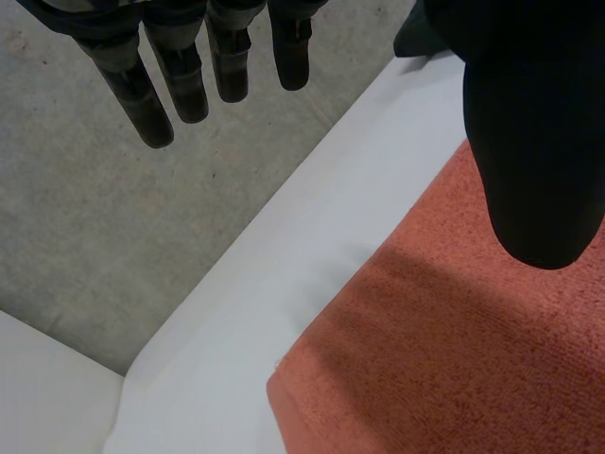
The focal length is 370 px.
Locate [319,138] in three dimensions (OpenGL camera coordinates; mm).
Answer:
(28, 165, -670)

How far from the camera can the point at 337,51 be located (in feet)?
2.135

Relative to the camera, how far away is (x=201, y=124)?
598 millimetres

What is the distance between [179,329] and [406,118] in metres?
0.429

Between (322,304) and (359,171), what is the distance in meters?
0.188

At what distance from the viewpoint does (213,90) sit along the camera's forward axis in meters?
0.592

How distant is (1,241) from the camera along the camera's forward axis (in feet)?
1.760

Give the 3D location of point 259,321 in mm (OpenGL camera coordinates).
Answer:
(-44, -91, -370)

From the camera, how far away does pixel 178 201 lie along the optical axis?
609 mm

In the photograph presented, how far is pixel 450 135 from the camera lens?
1.099ft

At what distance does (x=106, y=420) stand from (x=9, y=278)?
25.9 centimetres

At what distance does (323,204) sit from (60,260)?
1.391 ft

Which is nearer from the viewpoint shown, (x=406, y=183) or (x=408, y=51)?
(x=406, y=183)

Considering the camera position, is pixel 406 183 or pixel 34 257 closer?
pixel 406 183

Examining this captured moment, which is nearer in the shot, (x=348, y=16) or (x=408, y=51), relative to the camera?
(x=408, y=51)

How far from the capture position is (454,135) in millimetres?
331

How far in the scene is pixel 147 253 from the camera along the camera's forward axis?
609 mm

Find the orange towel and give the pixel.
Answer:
[473,360]
